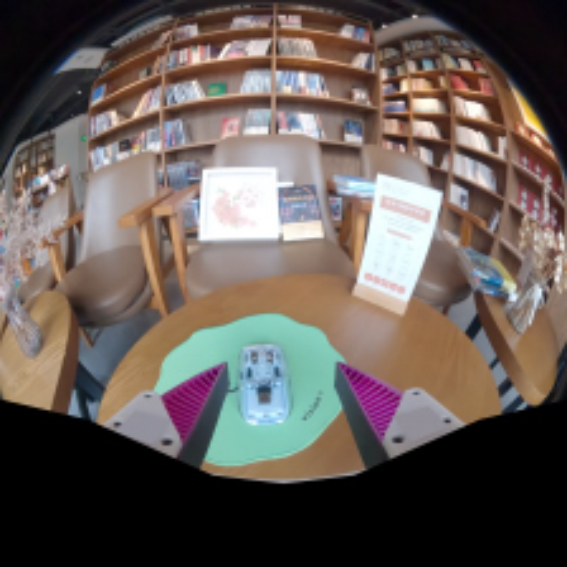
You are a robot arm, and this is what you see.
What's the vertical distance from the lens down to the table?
Approx. 250mm.
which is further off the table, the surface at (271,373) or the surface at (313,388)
The surface at (271,373).
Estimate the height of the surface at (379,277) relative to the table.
Approx. 44mm.
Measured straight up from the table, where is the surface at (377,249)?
Approx. 95mm.
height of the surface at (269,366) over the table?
Approx. 22mm.
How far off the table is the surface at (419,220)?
Approx. 167mm.
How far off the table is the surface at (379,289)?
Approx. 23mm.
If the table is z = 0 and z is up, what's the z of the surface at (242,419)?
Approx. 0mm.
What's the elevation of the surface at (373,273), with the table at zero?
Approx. 48mm.
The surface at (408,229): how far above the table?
Approx. 147mm.
